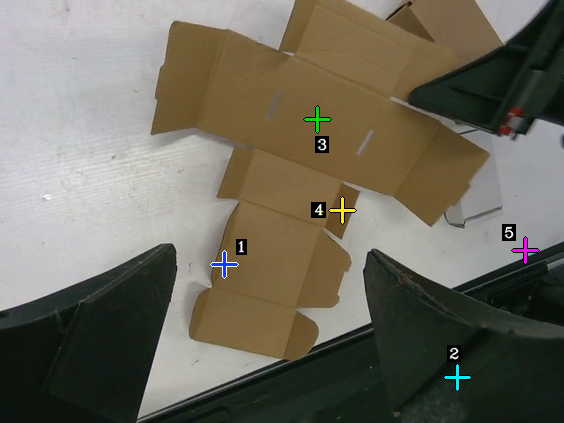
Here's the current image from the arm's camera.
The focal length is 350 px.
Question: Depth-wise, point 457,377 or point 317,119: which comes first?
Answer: point 457,377

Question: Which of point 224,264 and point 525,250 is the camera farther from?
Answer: point 525,250

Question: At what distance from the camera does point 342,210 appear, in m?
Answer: 0.405

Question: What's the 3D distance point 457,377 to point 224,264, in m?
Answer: 0.310

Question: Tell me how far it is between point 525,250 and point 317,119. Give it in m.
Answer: 0.443

